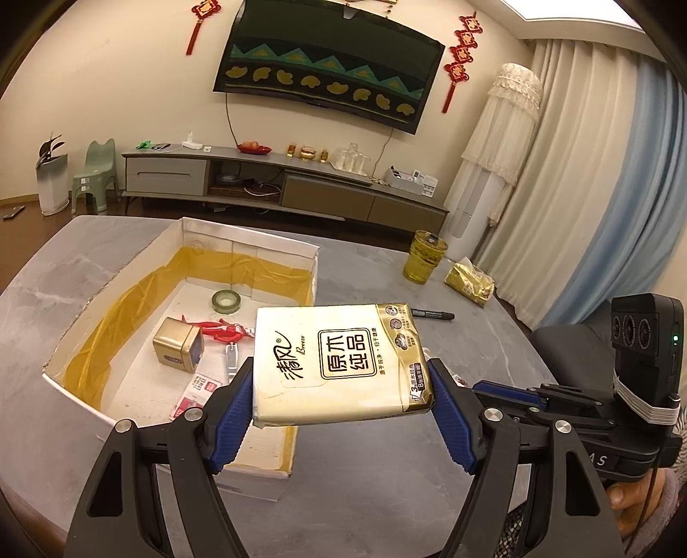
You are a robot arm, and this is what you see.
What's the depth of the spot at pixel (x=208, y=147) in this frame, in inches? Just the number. 54.0
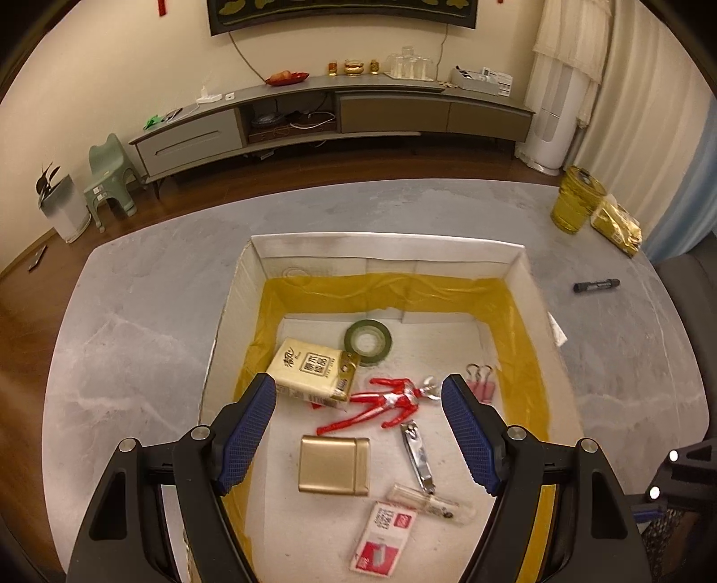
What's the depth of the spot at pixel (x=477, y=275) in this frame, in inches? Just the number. 8.9
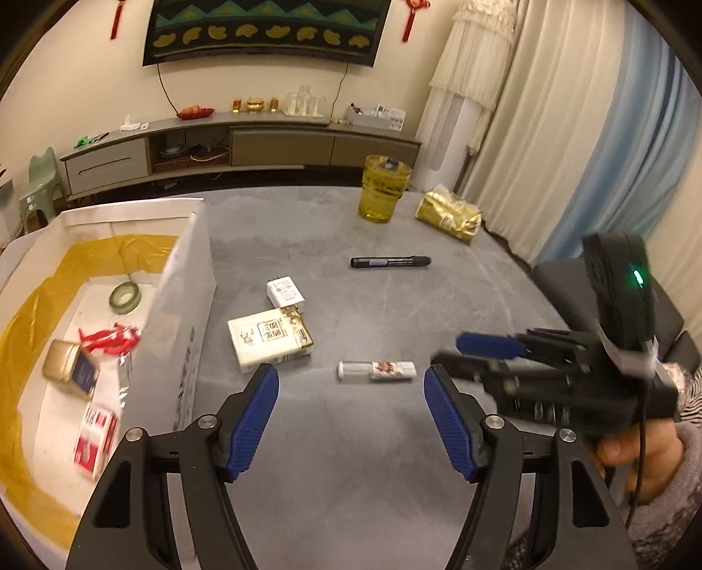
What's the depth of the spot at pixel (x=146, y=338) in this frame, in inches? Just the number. 4.8
